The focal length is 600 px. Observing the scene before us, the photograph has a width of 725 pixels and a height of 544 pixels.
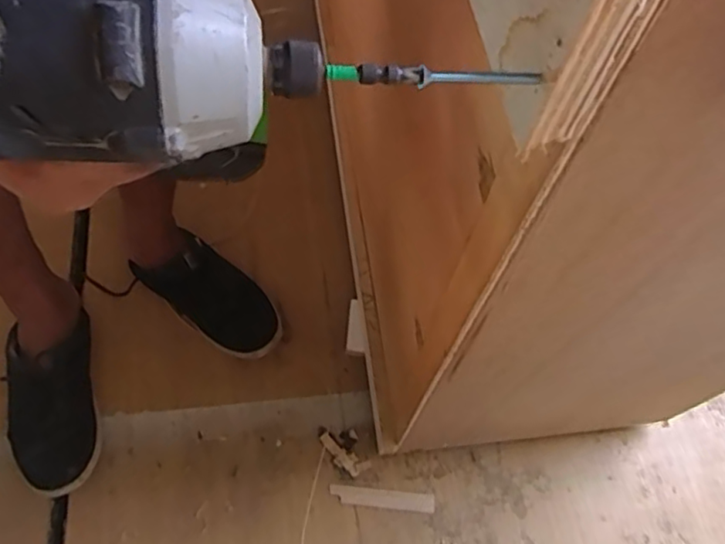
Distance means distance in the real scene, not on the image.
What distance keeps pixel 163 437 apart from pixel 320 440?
206mm

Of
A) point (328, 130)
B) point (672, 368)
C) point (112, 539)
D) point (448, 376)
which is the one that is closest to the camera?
point (448, 376)

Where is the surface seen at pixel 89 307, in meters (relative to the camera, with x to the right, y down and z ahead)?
(-0.393, 0.050, 0.855)

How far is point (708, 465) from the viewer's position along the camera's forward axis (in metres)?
0.80

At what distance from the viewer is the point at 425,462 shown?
0.79 meters

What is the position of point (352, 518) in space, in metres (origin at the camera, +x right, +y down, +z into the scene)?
(-0.013, 0.310, 0.748)

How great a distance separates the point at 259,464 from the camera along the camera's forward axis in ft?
2.54

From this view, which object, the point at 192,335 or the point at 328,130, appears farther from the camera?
the point at 328,130

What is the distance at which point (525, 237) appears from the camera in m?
0.31

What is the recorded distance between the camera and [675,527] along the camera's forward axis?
761mm

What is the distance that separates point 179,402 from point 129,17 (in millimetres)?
700

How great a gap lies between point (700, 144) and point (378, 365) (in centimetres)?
55.6

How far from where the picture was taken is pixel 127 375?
0.82 meters

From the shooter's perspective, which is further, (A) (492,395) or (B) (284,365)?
(B) (284,365)

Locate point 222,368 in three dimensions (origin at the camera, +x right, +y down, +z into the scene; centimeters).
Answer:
(-19.3, 13.3, 82.3)

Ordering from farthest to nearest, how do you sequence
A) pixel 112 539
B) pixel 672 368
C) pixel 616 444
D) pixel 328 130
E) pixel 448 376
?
pixel 328 130
pixel 616 444
pixel 112 539
pixel 672 368
pixel 448 376

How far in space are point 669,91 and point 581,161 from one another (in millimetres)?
43

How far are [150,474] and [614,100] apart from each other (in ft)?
2.38

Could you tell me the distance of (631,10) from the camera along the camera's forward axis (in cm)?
18.8

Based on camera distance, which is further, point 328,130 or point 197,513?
point 328,130

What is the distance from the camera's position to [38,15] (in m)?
0.16

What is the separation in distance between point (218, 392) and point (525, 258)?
58.0 centimetres

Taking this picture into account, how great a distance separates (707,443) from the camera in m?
0.82
